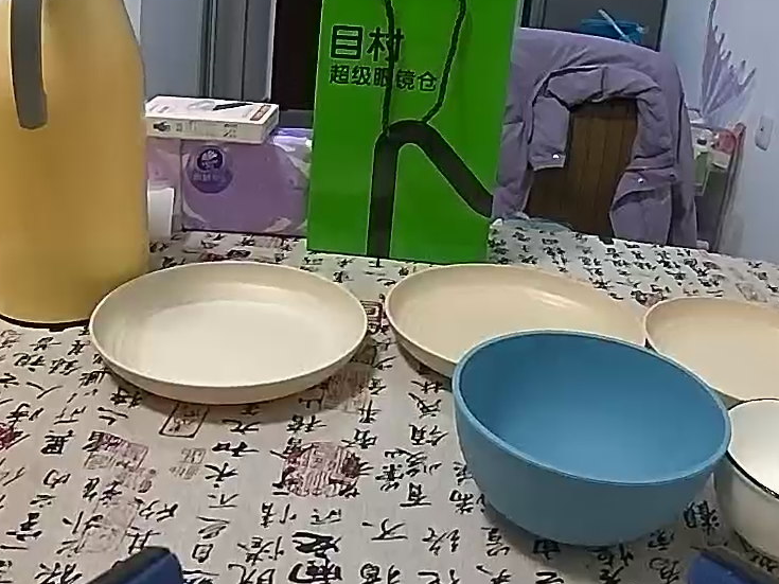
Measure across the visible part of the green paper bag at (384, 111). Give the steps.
Actual size ≈ 16.9 cm
Edges: (315, 104), (502, 124)
Apparent size = √((502 − 315)² + (124 − 104)²) = 188 px
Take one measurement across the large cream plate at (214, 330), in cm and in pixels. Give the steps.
Actual size ≈ 19.5 cm
Edges: (92, 340), (367, 325)
Apparent size = √((367 − 92)² + (340 − 325)²) = 275 px
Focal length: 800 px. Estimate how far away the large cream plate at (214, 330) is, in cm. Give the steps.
Distance = focal length × actual size / apparent size = 800 × 19.5 / 275 = 56.7 cm
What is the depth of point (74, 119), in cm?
49.3
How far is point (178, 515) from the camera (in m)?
0.391
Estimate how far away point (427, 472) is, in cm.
45.4
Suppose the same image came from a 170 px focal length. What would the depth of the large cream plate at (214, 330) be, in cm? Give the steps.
Distance = focal length × actual size / apparent size = 170 × 19.5 / 275 = 12.1 cm
